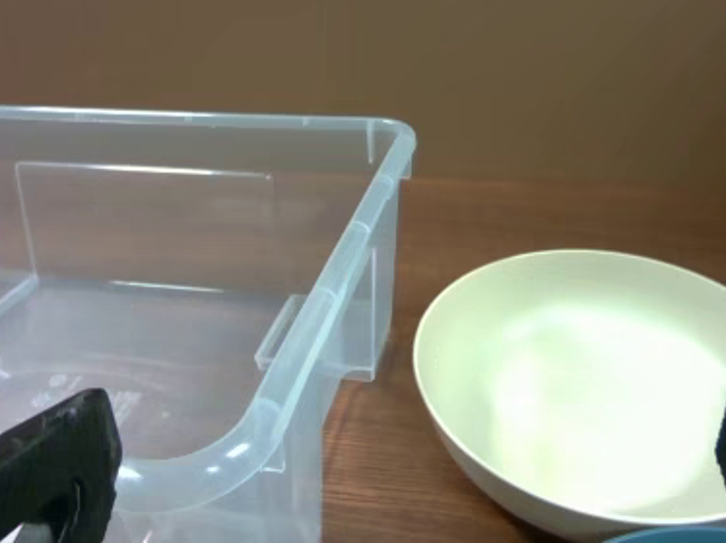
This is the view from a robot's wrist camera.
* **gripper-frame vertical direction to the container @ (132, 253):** down
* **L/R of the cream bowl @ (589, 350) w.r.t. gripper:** right
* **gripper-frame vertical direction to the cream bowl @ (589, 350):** down
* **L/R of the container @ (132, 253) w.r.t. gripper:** left
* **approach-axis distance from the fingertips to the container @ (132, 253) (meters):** 0.320
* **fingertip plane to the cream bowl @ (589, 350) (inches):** 9.7
